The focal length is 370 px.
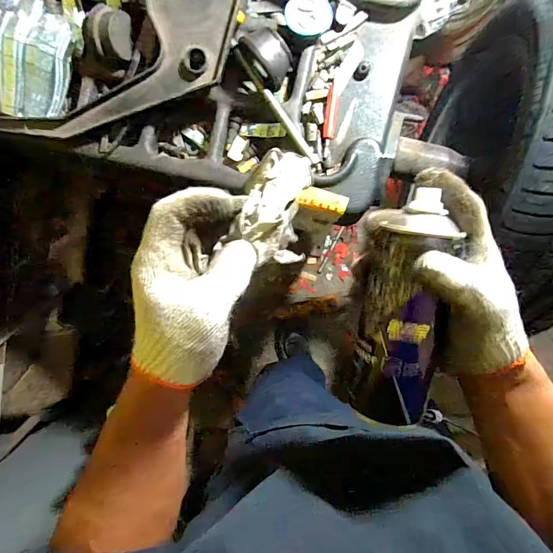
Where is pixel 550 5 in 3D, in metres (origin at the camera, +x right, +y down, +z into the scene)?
(0.314, -0.311, 0.457)

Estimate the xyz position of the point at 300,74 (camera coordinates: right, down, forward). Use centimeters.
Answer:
(3.1, -26.8, 51.3)

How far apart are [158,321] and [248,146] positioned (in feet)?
1.174

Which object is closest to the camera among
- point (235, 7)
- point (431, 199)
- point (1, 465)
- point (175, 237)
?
point (175, 237)

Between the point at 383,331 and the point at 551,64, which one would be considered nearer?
the point at 383,331

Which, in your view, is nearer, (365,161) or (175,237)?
(175,237)

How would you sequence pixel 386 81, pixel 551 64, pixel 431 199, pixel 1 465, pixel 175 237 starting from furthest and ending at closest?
pixel 1 465
pixel 386 81
pixel 551 64
pixel 431 199
pixel 175 237

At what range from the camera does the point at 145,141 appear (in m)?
0.514

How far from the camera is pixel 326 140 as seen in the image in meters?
0.507

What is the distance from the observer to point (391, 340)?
28.5 cm

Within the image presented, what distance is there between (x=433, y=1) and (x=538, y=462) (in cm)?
109.7

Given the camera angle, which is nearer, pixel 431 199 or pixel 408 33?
pixel 431 199

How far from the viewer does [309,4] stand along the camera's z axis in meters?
0.499

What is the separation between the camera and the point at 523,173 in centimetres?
42.6

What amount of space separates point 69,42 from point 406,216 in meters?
0.514

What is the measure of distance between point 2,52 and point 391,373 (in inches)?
24.36

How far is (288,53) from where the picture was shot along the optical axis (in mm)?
483

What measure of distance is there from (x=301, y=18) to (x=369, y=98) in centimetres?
13.2

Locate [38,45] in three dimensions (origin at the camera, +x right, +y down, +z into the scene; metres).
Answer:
(-0.314, -0.303, 0.496)

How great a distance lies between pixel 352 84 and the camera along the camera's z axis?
1.693 feet

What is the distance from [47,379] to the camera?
102.6cm

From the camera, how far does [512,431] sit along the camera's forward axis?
11.96 inches

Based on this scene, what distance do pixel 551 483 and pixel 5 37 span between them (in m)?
0.772
